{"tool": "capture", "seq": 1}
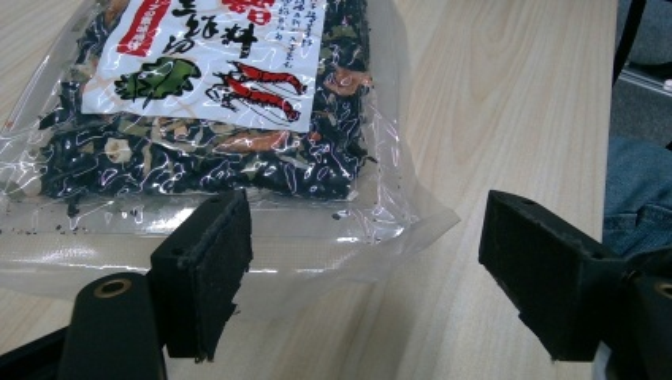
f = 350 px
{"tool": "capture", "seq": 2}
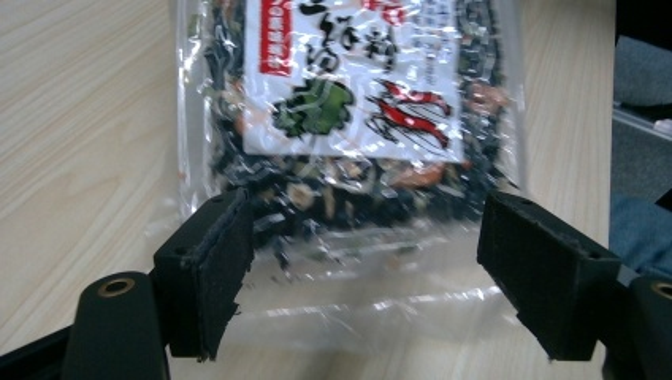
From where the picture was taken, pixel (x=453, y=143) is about 0.162 m away.
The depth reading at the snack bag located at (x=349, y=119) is 0.153 m.
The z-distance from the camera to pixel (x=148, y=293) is 0.062 m.
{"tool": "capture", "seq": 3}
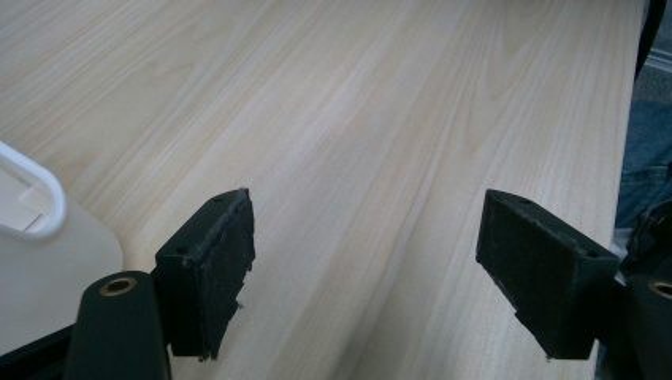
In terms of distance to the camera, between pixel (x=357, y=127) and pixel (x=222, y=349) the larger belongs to pixel (x=357, y=127).
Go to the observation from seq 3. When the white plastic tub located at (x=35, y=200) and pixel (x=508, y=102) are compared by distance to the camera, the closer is the white plastic tub located at (x=35, y=200).
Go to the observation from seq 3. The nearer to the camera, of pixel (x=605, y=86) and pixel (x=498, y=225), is pixel (x=498, y=225).
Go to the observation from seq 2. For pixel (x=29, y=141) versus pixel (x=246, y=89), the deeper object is pixel (x=29, y=141).
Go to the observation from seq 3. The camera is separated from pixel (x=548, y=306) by 0.073 m.
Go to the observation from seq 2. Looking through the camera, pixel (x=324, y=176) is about 0.150 m away.
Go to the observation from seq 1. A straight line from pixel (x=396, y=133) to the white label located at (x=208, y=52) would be 0.099 m long.
